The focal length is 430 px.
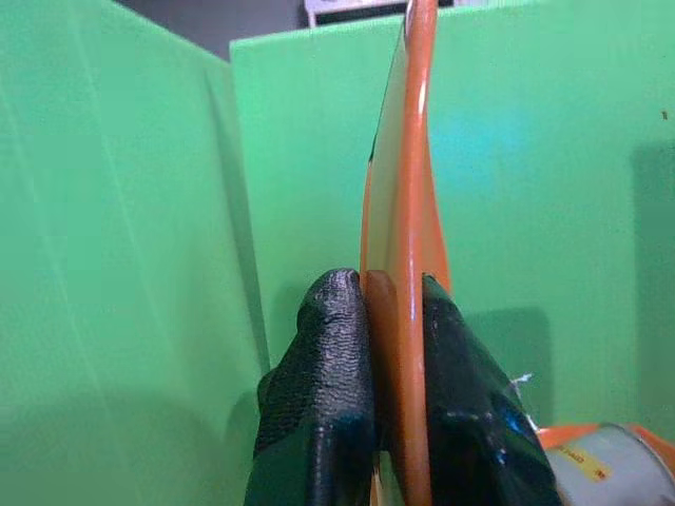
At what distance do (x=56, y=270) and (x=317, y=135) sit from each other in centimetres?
25.6

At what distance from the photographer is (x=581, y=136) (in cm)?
39.1

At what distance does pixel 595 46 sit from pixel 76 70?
0.401 meters

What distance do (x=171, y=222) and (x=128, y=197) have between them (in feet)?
0.155

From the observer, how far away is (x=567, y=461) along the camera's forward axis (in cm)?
35.9

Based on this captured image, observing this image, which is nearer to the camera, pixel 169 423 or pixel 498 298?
pixel 169 423

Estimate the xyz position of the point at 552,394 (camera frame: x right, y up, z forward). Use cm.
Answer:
(21.6, -14.7, 43.9)

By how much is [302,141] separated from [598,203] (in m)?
0.286

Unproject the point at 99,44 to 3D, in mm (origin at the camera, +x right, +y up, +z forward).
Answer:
(-153, 132, 270)

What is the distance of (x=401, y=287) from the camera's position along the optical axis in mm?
65

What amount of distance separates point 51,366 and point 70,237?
6.7cm

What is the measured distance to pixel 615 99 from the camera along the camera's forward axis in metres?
0.379

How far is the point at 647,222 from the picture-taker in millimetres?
405

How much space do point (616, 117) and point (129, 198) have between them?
0.408m

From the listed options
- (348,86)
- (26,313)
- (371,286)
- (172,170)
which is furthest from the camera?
(348,86)

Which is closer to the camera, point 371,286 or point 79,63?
point 371,286

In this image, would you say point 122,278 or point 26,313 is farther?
point 122,278

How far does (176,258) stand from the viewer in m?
0.321

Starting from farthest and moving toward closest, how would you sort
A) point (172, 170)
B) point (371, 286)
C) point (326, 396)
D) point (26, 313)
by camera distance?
point (172, 170) → point (26, 313) → point (371, 286) → point (326, 396)

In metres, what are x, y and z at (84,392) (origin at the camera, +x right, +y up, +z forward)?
(-0.133, -0.073, 0.221)

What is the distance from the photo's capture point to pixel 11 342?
188 millimetres

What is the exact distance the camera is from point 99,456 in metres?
0.225

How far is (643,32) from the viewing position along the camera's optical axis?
0.365 meters
